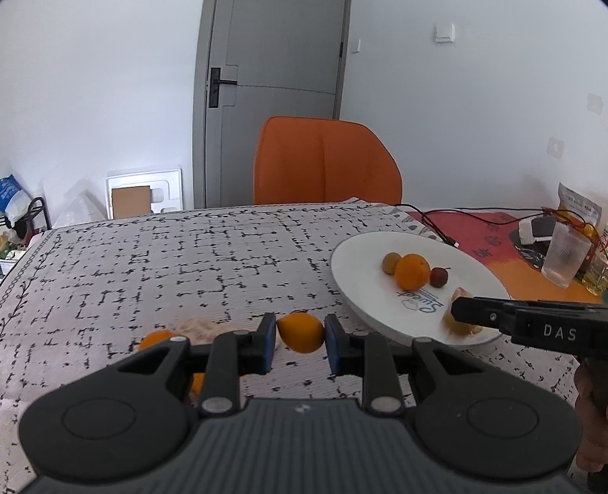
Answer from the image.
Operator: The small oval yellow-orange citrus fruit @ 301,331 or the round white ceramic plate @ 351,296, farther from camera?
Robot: The more distant is the round white ceramic plate.
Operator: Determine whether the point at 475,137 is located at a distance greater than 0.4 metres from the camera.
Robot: yes
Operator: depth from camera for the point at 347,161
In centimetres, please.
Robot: Looks like 83.1 centimetres.
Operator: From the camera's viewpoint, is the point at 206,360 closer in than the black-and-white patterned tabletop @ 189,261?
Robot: yes
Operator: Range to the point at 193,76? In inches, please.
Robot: Close to 50.5 inches.
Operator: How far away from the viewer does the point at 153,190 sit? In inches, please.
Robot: I'd estimate 57.9 inches.
